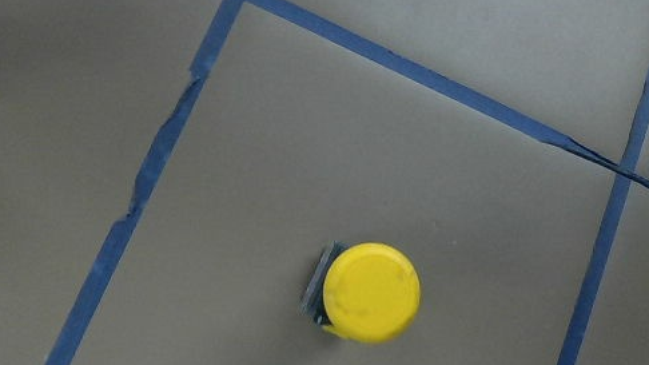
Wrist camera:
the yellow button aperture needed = 1.5 inches
